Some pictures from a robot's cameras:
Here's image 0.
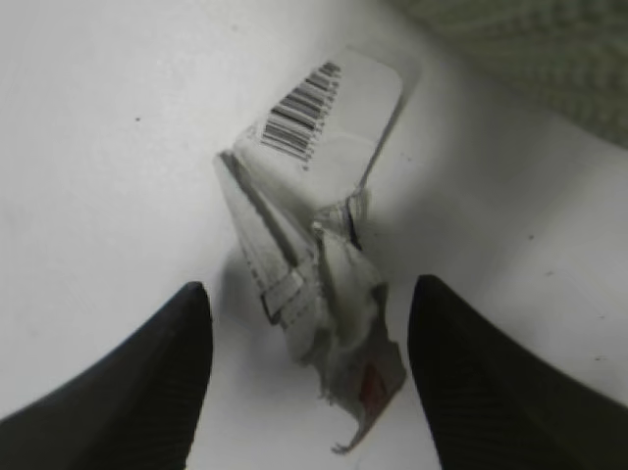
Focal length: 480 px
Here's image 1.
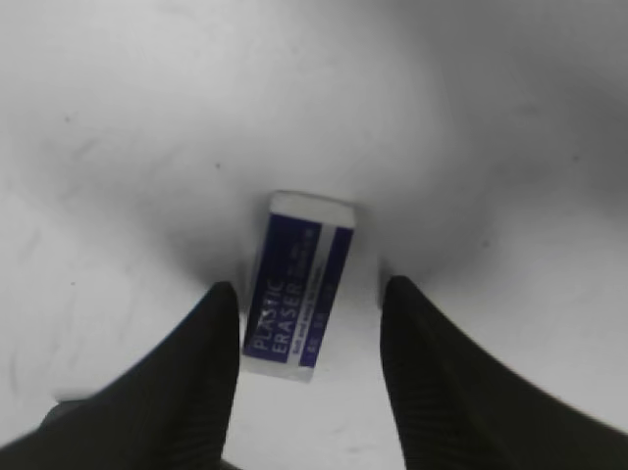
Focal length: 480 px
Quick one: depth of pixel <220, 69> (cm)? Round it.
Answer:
10
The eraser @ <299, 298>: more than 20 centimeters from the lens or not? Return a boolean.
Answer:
false
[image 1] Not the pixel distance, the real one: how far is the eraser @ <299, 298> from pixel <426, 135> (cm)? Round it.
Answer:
5
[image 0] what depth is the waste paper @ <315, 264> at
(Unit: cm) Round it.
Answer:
11
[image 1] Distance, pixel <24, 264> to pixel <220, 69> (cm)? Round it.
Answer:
7
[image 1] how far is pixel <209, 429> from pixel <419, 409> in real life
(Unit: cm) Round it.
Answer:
4
